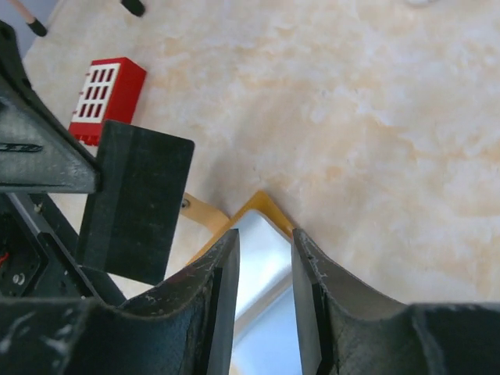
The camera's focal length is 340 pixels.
Do we move right or left to line up with the small red block?
=> left
Sideways move to line up with the held card, please.
=> left by 7 centimetres
For this frame, decide whether the end effector is aligned with the holder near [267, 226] to within 4 centimetres. (Y/N)
=> N
